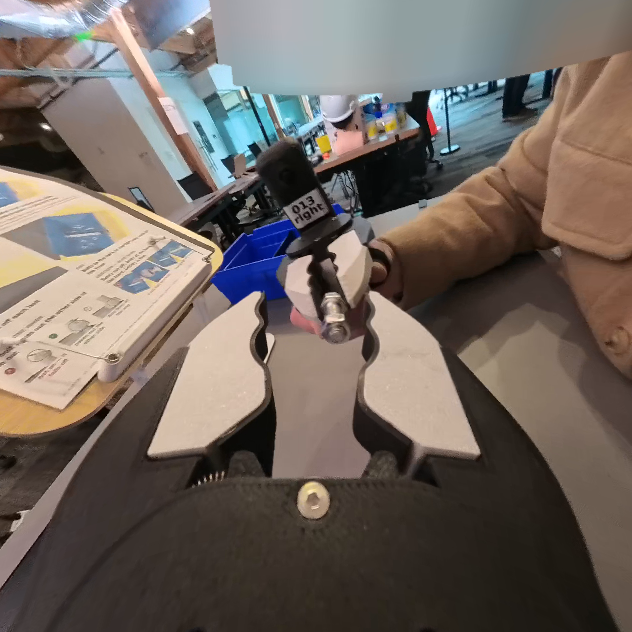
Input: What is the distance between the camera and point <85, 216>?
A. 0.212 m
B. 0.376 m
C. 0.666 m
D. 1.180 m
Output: B
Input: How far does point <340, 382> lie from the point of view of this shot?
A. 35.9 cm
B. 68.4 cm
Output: A
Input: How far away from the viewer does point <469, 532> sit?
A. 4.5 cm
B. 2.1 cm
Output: A
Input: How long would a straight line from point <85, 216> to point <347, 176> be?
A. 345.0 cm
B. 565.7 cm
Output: A
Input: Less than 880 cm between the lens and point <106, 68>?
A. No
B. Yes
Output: B
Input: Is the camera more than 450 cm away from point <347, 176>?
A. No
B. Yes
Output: A
